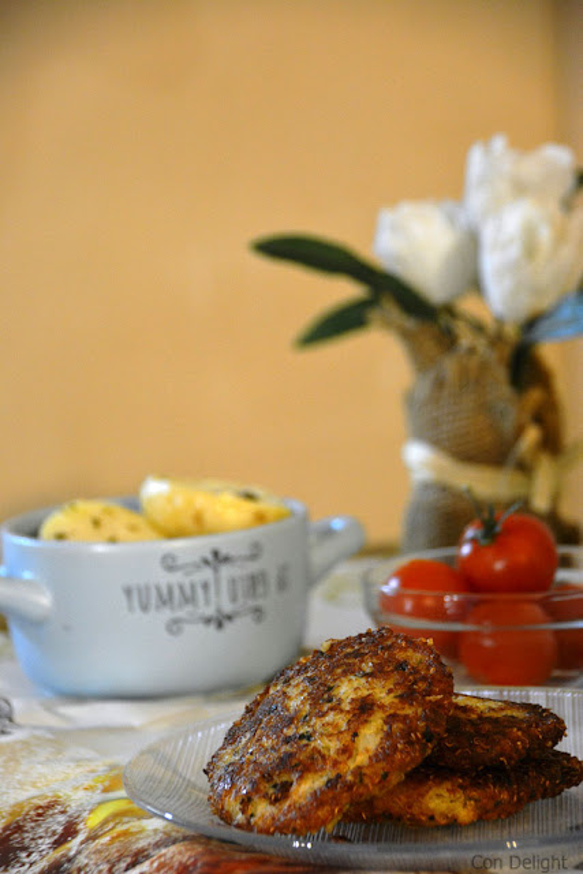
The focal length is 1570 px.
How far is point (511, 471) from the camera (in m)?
0.741
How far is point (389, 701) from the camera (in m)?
0.440
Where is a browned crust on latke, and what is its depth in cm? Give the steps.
Pixel: (331, 734)
Endpoints: (216, 813), (440, 660)
Span in pixels = √((440 − 216)² + (813 − 660)²) = 271 px
Actual span ≈ 7.5 cm
Depth = focal length × actual span / span in pixels = 1570 × 7.5 / 271 = 43.5 cm
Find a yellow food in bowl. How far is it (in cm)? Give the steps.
Pixel: (206, 505)
Endpoints: (141, 503), (288, 510)
Span in pixels = √((288 − 141)² + (510 − 503)²) = 147 px
Actual span ≈ 5.6 cm
Depth = focal length × actual span / span in pixels = 1570 × 5.6 / 147 = 59.8 cm
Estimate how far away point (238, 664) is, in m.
0.588
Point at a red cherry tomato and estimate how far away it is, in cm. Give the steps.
Pixel: (508, 643)
Endpoints: (462, 632), (556, 656)
Span in pixels = √((556 − 462)² + (656 − 632)²) = 97 px
Actual span ≈ 3.4 cm
Depth = focal length × actual span / span in pixels = 1570 × 3.4 / 97 = 55.0 cm
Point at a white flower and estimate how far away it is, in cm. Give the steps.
Pixel: (515, 176)
Endpoints: (466, 185), (575, 165)
Span in pixels = √((575 − 466)² + (185 − 165)²) = 111 px
Actual span ≈ 5.3 cm
Depth = focal length × actual span / span in pixels = 1570 × 5.3 / 111 = 75.0 cm
